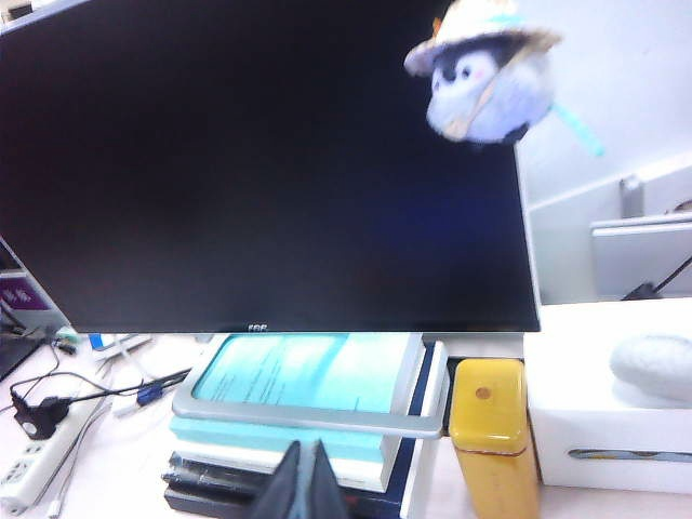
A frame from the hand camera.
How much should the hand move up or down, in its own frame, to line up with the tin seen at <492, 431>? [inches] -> down: 9.4 in
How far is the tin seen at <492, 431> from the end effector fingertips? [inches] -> 13.1 in
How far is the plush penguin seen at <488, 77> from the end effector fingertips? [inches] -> 7.5 in
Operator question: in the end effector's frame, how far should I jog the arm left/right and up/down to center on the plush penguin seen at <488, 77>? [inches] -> right: 2.7 in / up: 1.3 in
